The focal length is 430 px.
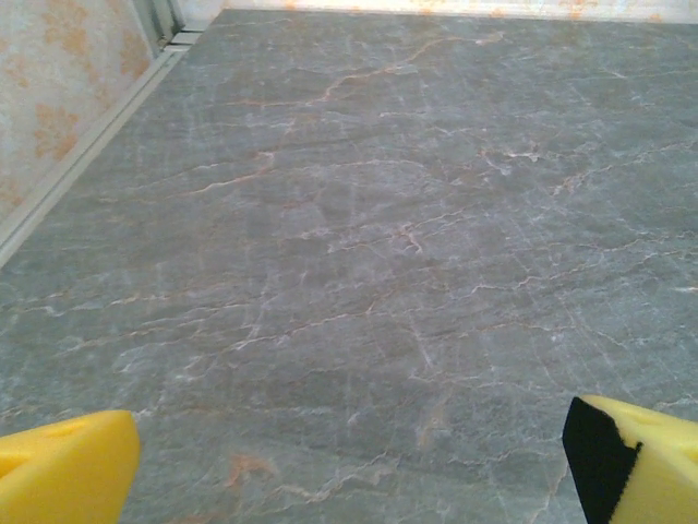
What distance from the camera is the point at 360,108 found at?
325 mm

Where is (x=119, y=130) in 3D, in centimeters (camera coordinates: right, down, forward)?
(-16.9, -10.0, 32.1)

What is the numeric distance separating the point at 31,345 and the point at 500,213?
0.26 meters

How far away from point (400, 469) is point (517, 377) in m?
0.07

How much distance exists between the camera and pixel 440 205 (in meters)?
0.26

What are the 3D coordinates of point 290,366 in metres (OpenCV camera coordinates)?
(-0.024, 0.047, 0.195)

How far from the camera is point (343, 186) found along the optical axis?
270 millimetres

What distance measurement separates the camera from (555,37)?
0.39 metres

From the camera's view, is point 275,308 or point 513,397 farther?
point 275,308

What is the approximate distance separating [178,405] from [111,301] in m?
0.07

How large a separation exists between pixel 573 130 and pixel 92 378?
32.7 centimetres

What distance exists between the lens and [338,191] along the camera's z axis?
267 mm

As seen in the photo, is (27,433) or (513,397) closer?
(27,433)

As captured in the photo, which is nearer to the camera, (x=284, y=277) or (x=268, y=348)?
(x=268, y=348)

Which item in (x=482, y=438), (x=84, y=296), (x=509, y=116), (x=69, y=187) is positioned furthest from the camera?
(x=509, y=116)

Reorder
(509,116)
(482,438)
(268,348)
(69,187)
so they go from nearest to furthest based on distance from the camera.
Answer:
(482,438)
(268,348)
(69,187)
(509,116)

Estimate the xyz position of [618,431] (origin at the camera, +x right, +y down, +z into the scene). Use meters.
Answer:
(0.050, 0.030, 0.076)

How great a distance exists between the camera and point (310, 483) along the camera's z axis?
0.537 feet

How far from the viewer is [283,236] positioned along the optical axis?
0.24 meters

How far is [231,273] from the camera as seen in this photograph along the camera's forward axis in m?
0.23

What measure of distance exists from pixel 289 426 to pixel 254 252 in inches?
3.90

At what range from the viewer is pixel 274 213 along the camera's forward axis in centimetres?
25.7

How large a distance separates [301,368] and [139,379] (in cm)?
7.4
